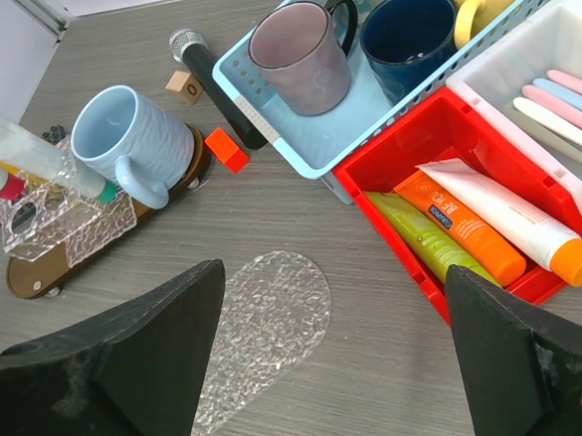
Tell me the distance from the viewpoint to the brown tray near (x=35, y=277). The range from the camera to the brown tray near (x=35, y=277) is 55.6 centimeters.
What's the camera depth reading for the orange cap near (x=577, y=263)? The orange cap near (x=577, y=263) lies at roughly 25.4 centimeters from the camera.
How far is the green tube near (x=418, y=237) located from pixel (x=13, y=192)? The straight-line distance between the green tube near (x=418, y=237) and pixel (x=13, y=192) is 41.0 centimeters.
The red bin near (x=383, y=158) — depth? The red bin near (x=383, y=158) sits 37.2 centimeters from the camera.
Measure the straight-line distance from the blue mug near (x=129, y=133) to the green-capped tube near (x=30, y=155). In the real scene, the blue mug near (x=129, y=133) and the green-capped tube near (x=30, y=155) are separated by 10.4 centimeters, point to point.
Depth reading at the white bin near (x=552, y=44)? From the viewpoint of this photo, the white bin near (x=552, y=44) is 35.6 centimeters away.
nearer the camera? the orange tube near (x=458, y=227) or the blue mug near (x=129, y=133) In the depth comparison of the orange tube near (x=458, y=227) and the blue mug near (x=129, y=133), the closer one is the orange tube.
